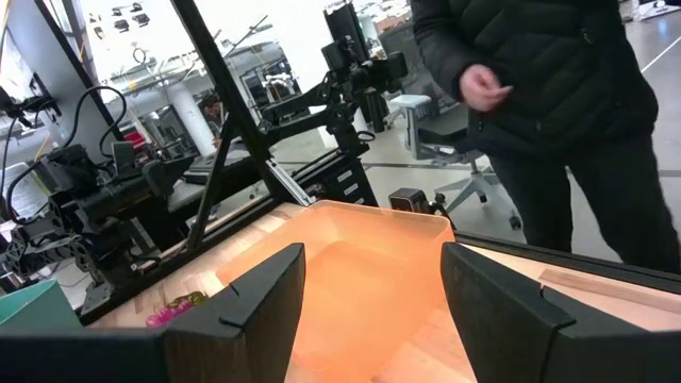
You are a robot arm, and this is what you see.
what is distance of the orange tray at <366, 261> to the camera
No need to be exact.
Around 44 centimetres.

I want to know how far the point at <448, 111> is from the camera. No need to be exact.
208 centimetres.

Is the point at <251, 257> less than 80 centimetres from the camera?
Yep

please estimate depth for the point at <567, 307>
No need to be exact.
Estimated at 6 centimetres.

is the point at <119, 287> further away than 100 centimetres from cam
Nope

